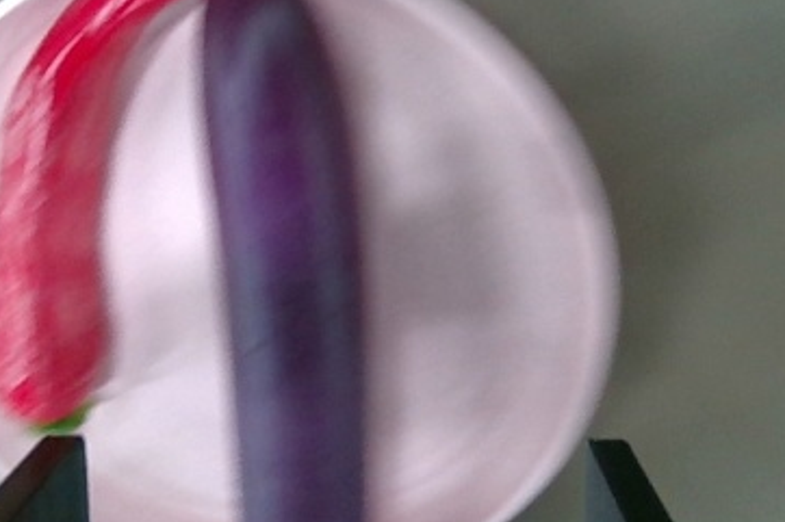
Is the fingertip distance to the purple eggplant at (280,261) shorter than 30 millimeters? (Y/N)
N
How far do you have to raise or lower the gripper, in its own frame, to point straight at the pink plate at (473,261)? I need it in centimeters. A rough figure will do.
up 2
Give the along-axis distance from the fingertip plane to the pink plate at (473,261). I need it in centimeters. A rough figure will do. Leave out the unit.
8
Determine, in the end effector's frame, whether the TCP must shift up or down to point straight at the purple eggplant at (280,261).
up
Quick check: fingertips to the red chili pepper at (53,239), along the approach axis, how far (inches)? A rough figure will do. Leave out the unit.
3
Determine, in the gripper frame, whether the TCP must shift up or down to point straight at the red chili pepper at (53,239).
up
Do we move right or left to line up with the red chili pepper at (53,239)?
left
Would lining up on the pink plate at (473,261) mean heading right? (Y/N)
Y
